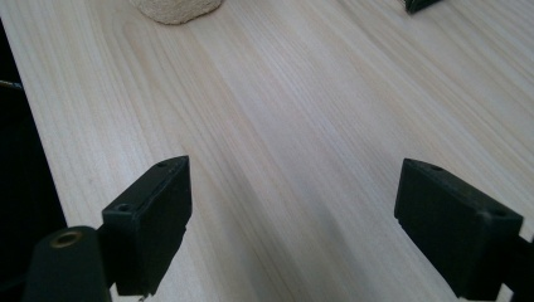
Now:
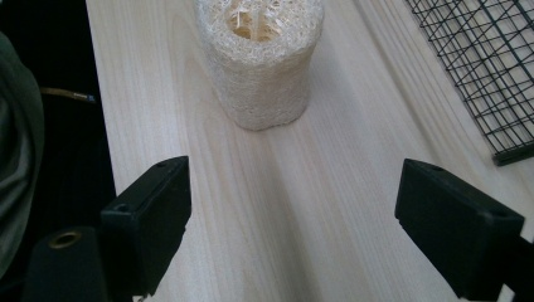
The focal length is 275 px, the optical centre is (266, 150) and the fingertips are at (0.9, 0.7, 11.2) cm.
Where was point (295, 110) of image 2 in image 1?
[214, 1]
